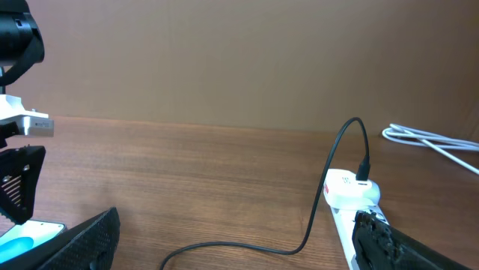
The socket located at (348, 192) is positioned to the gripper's right.
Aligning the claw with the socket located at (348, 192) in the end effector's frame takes 15.1 centimeters right and 13.8 centimeters down.
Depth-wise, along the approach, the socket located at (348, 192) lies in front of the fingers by 19.8 centimeters.
